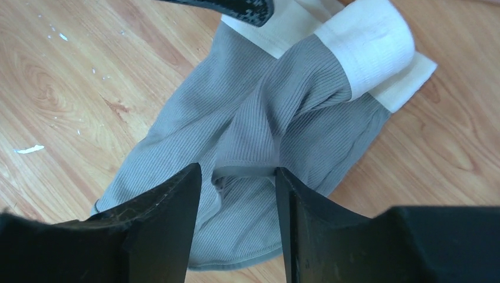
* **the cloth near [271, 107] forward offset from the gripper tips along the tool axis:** 24mm.
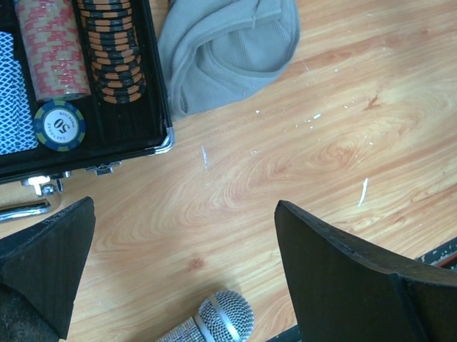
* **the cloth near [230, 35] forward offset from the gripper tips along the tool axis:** 192mm.
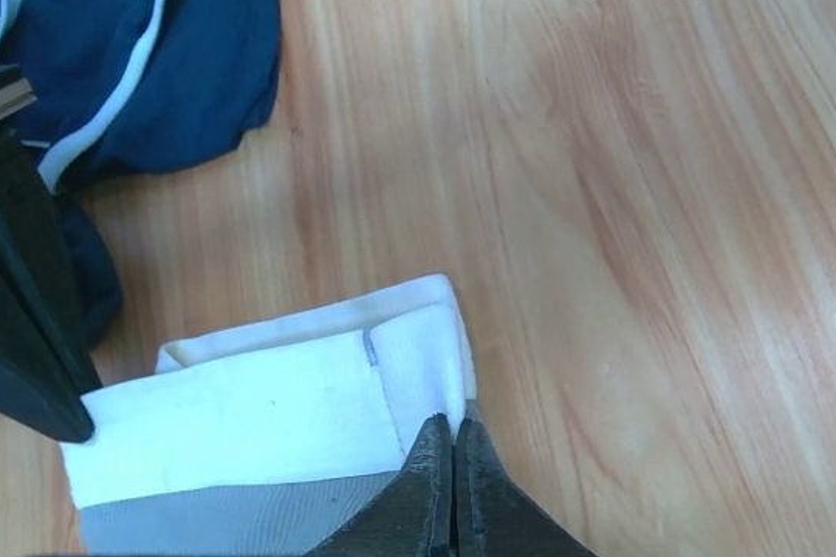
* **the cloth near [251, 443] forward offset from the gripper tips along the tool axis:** 21mm.
